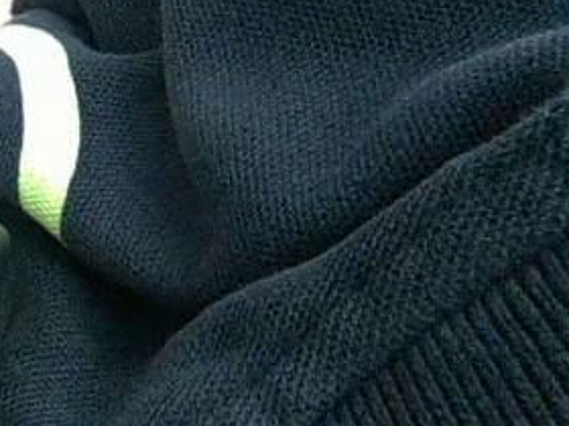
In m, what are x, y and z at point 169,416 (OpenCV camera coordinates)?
(-0.010, 0.018, 0.073)

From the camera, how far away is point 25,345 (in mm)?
90

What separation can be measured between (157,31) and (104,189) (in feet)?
0.082

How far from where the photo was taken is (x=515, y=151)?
6.4cm

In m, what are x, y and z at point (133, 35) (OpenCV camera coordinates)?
(-0.021, -0.024, 0.110)

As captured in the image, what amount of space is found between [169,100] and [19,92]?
0.024 m

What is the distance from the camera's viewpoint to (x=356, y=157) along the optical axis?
0.079 meters

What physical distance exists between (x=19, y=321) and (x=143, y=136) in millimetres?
26

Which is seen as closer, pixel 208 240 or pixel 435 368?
pixel 435 368

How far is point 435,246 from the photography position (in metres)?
0.065

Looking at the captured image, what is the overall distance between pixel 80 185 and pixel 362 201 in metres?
0.038

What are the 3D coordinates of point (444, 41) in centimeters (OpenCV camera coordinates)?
(1.6, -1.7, 8.2)

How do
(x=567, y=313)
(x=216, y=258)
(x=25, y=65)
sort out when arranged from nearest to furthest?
(x=567, y=313) < (x=216, y=258) < (x=25, y=65)

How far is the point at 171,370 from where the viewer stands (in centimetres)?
7.7

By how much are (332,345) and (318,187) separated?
1.8cm

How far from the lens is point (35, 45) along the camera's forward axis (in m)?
0.112

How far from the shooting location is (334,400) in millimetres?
66

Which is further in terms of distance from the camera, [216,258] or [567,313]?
[216,258]

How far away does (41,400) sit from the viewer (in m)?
0.085

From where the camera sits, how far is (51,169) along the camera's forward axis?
98mm

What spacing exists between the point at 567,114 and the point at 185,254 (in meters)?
0.043

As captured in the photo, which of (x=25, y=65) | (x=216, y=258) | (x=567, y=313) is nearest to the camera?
(x=567, y=313)
